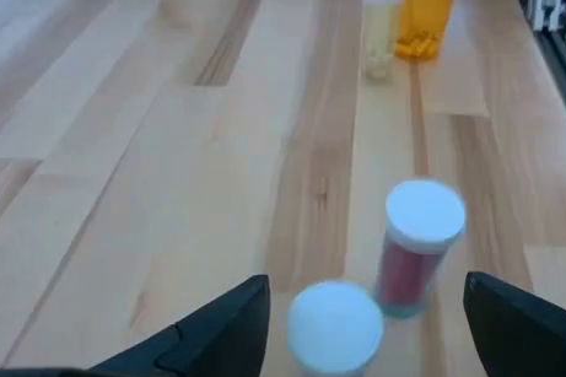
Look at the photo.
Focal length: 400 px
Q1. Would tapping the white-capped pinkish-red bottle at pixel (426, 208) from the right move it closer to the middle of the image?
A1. yes

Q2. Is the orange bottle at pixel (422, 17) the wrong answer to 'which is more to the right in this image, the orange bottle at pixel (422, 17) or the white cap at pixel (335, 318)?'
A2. no

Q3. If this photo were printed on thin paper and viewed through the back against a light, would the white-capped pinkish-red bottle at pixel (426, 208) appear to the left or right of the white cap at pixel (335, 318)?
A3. left

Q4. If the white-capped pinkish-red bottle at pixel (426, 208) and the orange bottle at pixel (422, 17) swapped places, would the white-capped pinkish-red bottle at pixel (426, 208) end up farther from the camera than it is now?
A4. yes

